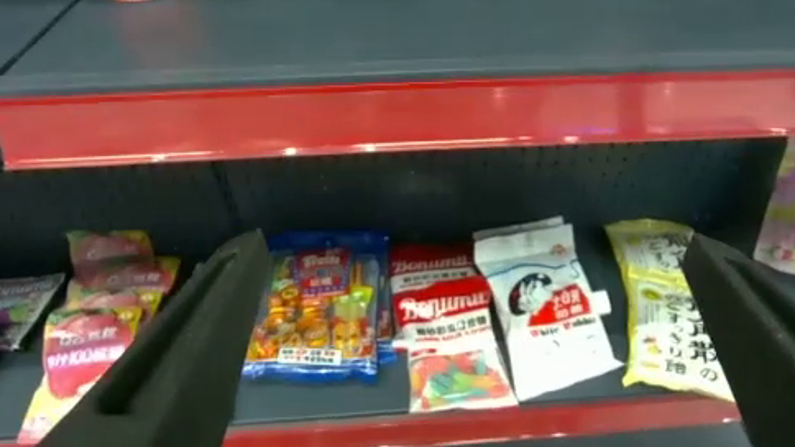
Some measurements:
### What would the white packet located at (529, 265) measure tip to tip in meters?
roughly 0.213 m

### Please compute the straight-line distance between the yellow packet located at (672, 362) and the white packet located at (529, 265). I need it in meters.
roughly 0.211 m

### For my lab report, what is the width of the white packet located at (529, 265) in meters?
roughly 0.123 m

